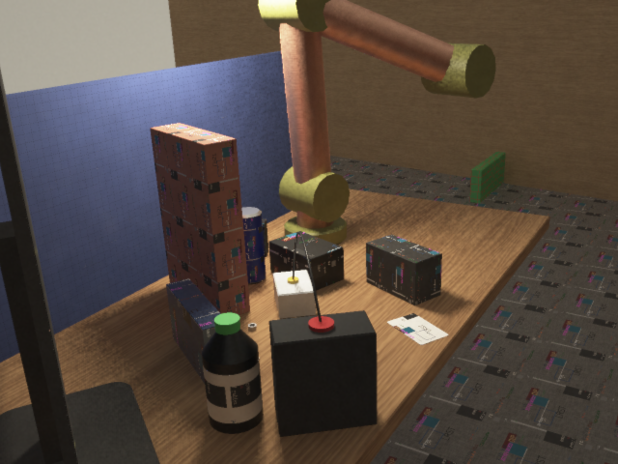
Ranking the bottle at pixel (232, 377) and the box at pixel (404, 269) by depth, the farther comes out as the box.
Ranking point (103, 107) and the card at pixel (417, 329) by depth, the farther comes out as point (103, 107).
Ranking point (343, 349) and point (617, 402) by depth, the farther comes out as point (617, 402).
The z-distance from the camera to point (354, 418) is 0.764 meters.
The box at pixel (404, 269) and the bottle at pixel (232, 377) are 0.416 meters apart.
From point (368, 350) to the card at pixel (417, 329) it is 0.271 meters.
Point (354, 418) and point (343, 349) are 0.096 meters apart.
